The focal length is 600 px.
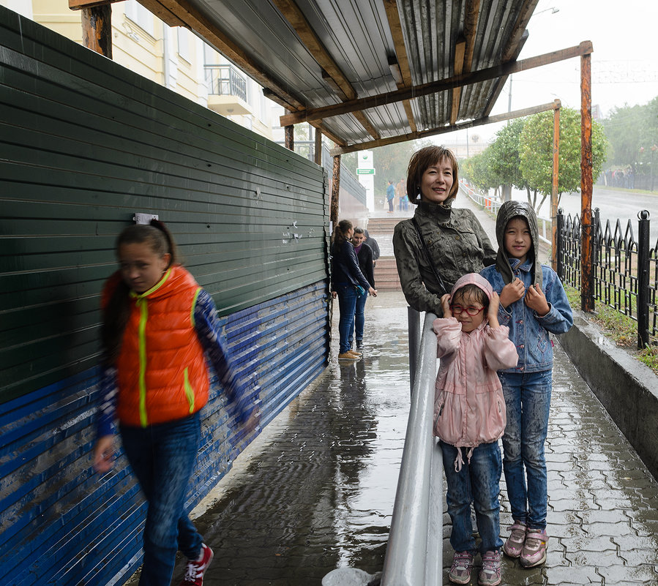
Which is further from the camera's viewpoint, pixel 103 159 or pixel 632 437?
pixel 632 437

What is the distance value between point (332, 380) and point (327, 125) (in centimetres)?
365

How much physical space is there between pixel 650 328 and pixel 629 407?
232 cm

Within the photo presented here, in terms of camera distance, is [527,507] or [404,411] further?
[404,411]

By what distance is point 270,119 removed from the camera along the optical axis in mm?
27578

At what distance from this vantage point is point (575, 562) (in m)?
3.16

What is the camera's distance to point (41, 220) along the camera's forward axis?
241cm

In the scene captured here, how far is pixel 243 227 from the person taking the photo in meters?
5.06

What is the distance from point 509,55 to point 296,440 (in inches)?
190

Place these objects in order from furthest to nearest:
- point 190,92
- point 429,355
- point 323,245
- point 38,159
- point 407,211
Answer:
point 407,211 > point 190,92 > point 323,245 > point 38,159 > point 429,355

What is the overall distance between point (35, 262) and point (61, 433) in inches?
29.7

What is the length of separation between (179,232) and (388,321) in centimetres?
900

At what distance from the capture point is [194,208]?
4031mm

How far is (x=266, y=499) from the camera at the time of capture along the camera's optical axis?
4.26 metres

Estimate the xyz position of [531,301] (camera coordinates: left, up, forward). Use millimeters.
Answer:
(-1025, -44, 3016)

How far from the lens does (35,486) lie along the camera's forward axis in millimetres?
2385

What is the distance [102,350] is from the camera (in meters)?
2.52

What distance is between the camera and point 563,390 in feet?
21.5

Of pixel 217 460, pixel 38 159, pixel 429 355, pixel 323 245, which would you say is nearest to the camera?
pixel 429 355

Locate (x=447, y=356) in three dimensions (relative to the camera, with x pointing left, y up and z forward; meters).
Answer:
(-0.58, -0.31, 2.92)

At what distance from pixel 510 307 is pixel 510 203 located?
55 cm

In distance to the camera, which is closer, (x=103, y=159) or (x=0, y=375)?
(x=0, y=375)

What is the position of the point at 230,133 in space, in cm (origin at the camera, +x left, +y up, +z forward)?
(79, 127, 475)
